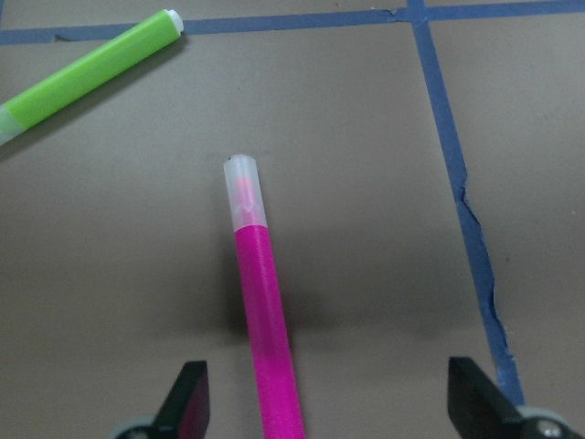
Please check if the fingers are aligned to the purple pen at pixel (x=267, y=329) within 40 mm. Yes
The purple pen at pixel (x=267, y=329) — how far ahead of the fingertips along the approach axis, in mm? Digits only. 14
